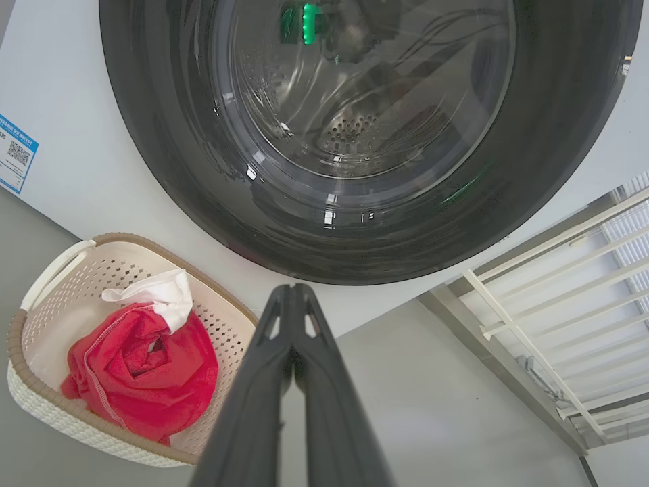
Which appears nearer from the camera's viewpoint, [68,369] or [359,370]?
[68,369]

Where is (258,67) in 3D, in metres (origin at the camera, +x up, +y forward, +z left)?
(0.204, 0.381, 0.076)

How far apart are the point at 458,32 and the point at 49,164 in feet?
1.670

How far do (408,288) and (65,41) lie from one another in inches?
20.13

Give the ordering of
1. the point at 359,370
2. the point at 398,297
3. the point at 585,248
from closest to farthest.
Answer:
1. the point at 398,297
2. the point at 359,370
3. the point at 585,248

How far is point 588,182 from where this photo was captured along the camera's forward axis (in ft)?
1.224

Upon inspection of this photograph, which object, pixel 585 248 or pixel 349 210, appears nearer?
pixel 349 210

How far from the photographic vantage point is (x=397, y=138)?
420mm

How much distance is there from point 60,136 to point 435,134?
0.458 m

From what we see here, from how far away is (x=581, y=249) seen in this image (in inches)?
57.61

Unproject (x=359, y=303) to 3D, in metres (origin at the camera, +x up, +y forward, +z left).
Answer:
(-0.092, 0.504, -0.054)

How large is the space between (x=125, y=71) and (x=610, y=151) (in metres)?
0.510

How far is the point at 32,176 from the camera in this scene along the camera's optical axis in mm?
410

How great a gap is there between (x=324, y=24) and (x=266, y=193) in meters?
0.206

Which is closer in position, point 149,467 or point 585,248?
point 149,467

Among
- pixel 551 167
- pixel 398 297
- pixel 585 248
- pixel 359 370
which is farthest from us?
pixel 585 248

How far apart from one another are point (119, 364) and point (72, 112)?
304mm

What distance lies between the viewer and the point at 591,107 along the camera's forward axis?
0.318 meters

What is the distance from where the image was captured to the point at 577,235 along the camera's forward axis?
144.6cm

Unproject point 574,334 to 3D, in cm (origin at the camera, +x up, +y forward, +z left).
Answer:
(-47.1, 170.8, -129.1)

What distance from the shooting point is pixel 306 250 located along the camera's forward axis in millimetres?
458

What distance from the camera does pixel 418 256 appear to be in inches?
17.42

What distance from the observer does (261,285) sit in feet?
1.655
